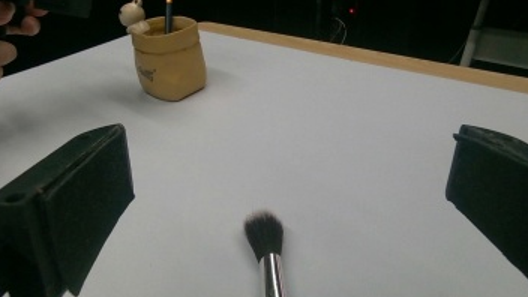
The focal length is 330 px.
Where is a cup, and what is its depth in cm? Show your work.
Location: (168, 53)
Opposite edges: (135, 65), (201, 52)
Size in pixels = sqrt((201 - 135)^2 + (65 - 52)^2) = 67 px
Physical size: about 7.5 cm
Depth = focal length * physical size / size in pixels = 330 * 7.5 / 67 = 36.9 cm
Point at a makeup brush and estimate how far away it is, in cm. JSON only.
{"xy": [263, 225], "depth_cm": 19.2}
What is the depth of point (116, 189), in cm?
8.3
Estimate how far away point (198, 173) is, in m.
0.26
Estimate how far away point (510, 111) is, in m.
0.31
